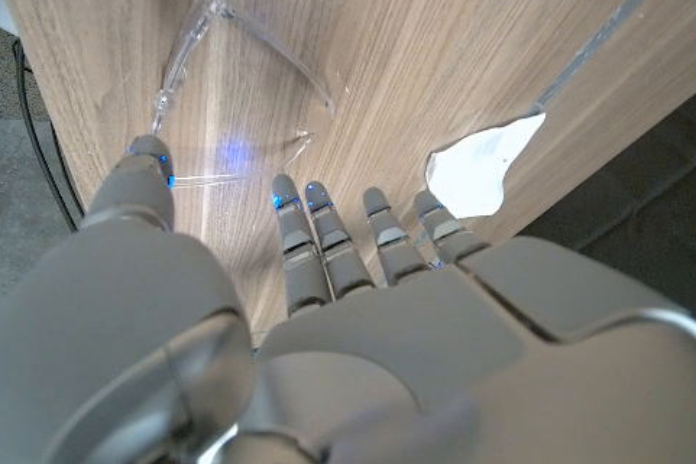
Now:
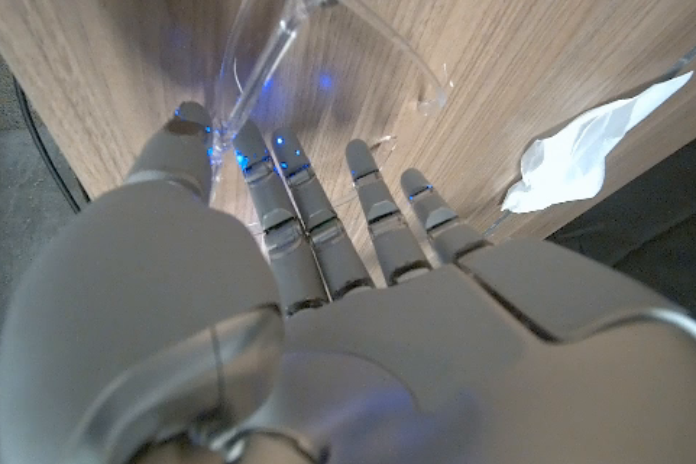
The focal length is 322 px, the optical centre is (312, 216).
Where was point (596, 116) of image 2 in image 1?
[480, 140]
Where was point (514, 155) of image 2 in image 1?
[419, 164]
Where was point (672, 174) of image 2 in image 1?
[569, 210]
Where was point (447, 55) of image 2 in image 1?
[338, 66]
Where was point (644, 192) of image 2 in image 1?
[550, 225]
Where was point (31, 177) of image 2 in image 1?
[5, 164]
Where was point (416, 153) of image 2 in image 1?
[330, 146]
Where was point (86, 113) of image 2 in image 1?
[61, 62]
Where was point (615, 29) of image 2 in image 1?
[469, 69]
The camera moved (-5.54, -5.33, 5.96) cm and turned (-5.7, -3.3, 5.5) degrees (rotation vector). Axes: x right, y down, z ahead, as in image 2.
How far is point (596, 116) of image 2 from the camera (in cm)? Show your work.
Match in image 1: (480, 140)
Lens distortion: small, but non-square pixels can throw off triangulation
Depth by eye ≈ 29.2 cm
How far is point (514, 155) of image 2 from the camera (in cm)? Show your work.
Match in image 1: (419, 164)
Lens distortion: small
With the camera's turn undone = (419, 164) rotated by (5.7, 3.3, -5.5) degrees = (435, 118)
Shift in x = 435 - 514 = -79 px
Pixels from centre = 435 - 312 = 123 px
Depth = (focal length · move right - pixels from centre · move ahead) / shift = (322 · (-5.54) - 123 · 5.96) / (-79) = (-1783.88 - 733.08) / (-79) = -2516.96 / (-79) = 31.9 cm
